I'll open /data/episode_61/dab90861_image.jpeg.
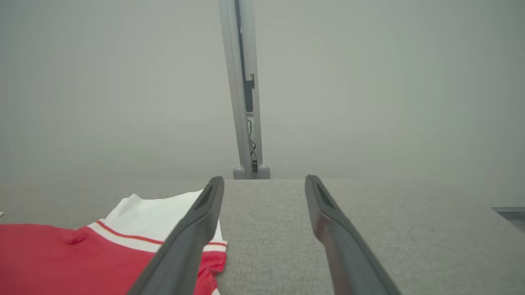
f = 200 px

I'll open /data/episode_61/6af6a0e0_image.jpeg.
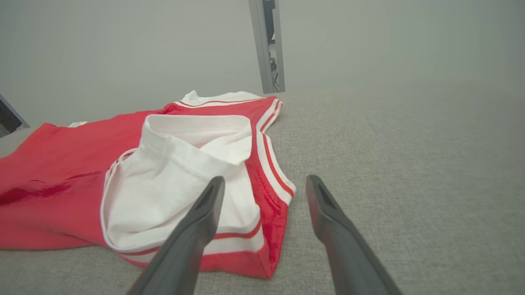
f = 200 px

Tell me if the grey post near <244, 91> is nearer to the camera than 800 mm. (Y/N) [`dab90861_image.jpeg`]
Y
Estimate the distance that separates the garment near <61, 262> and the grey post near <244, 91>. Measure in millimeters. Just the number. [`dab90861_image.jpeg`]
476
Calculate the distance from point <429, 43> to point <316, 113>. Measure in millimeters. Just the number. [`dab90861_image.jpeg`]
289
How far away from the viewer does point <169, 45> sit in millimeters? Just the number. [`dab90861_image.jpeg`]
486
